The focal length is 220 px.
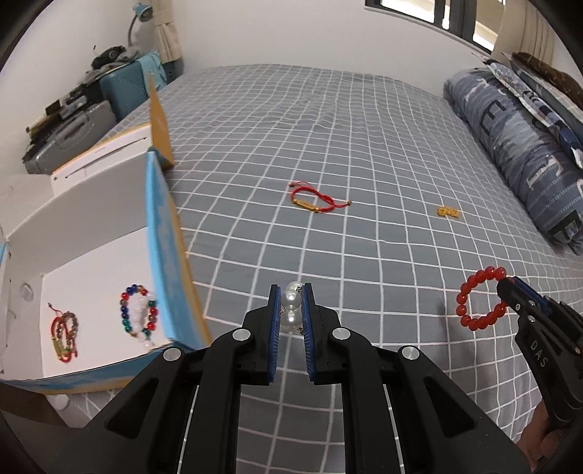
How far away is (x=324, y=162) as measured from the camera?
1.402 feet

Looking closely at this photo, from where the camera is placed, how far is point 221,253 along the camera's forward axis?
0.908ft

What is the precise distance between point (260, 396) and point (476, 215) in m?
0.493

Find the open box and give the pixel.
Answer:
(160,233)

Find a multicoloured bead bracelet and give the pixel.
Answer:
(138, 315)

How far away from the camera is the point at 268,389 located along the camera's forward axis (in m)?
0.183

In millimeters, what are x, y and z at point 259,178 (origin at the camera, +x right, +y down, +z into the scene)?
(-52, -106, 381)

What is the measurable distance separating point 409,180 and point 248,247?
1.144 feet

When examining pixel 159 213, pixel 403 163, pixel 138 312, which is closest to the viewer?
pixel 159 213

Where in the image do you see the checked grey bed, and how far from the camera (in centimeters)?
(328, 128), 53.7 centimeters

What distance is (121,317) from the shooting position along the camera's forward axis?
212 mm

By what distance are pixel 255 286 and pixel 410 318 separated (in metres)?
0.188

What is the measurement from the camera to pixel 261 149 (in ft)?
1.485

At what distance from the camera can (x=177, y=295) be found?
0.157 meters

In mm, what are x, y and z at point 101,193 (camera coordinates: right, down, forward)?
(-251, -62, 215)

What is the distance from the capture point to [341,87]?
2.439 feet

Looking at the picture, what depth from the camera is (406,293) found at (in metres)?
0.245

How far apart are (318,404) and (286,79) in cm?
102.7

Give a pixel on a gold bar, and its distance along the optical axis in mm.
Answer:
(315, 200), 348 mm

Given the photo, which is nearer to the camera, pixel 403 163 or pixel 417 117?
pixel 403 163

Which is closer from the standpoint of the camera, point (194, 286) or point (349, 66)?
point (194, 286)
